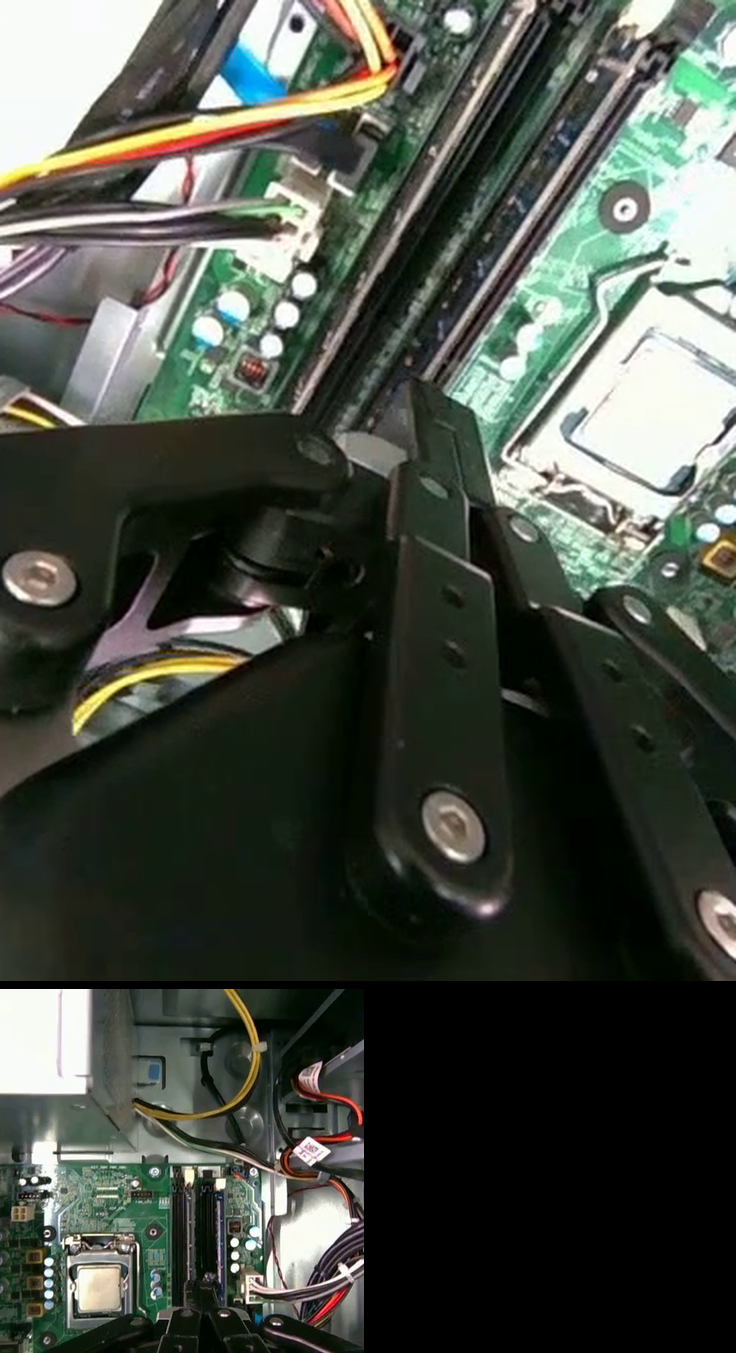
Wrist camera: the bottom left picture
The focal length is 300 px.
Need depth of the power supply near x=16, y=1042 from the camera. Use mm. 77 mm.
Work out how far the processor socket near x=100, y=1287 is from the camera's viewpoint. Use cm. 21 cm.
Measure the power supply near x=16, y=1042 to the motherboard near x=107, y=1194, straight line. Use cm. 15 cm.
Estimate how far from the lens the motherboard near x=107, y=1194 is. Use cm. 22 cm.
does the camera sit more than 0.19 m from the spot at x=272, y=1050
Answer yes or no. Yes.
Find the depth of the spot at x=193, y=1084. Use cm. 24 cm.
